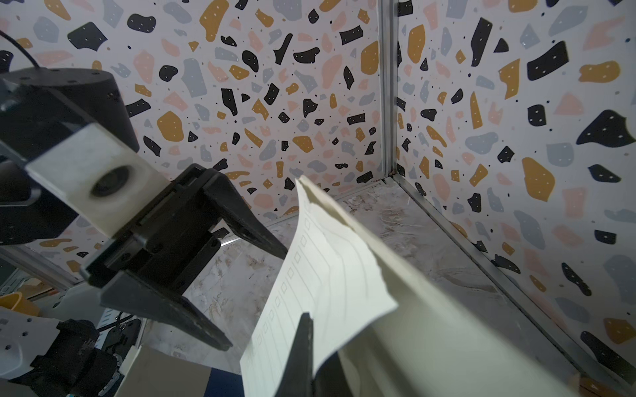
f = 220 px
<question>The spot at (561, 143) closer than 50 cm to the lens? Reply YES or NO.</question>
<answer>YES</answer>
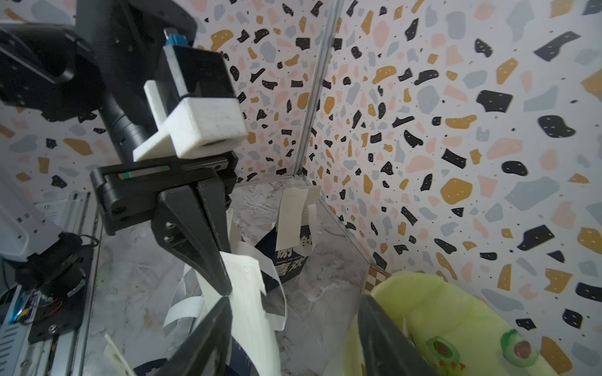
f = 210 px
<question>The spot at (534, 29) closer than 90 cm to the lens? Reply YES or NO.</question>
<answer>YES</answer>
